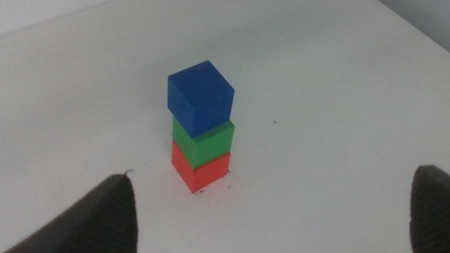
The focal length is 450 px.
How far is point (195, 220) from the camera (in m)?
0.516
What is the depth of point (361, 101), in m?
0.665
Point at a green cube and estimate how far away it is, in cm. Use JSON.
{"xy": [202, 148], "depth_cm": 48.1}
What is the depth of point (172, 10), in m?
0.747
